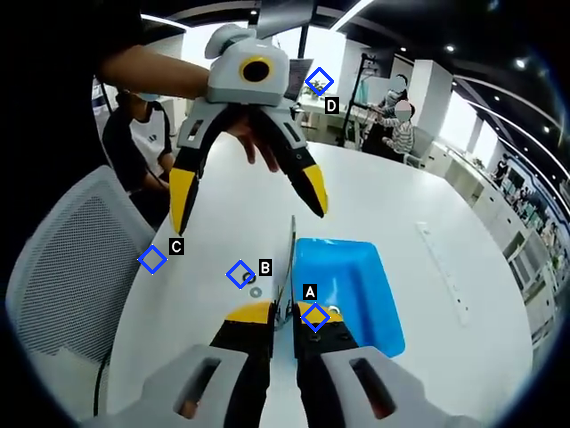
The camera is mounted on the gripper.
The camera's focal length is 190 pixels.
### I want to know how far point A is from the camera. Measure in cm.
8.7

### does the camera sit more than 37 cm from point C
No.

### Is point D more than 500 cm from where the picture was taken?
No.

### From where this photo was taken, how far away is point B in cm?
25.5

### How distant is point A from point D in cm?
335.3

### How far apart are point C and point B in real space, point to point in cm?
14.7

